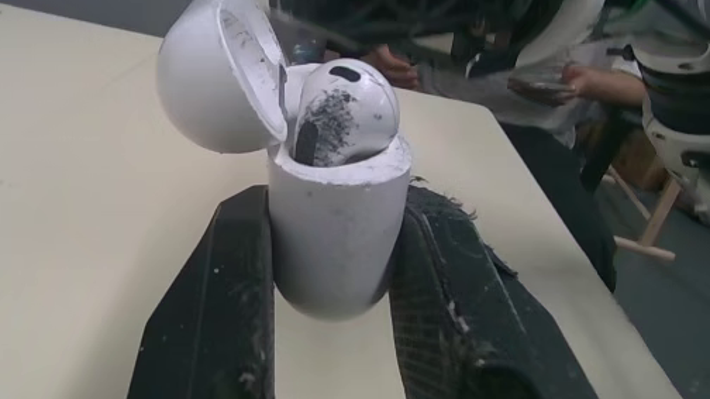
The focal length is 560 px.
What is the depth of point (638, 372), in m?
0.275
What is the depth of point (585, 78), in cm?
94.6
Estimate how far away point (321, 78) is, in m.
0.076
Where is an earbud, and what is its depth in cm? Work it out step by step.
Position in the image: (348, 114)
Edge pixels: (342, 165), (355, 60)
Apparent span = √((355 − 342)² + (165 − 60)²) = 106 px
Actual span ≈ 1.5 cm
Distance = focal length × actual span ÷ apparent span = 560 × 1.5 ÷ 106 = 7.9 cm
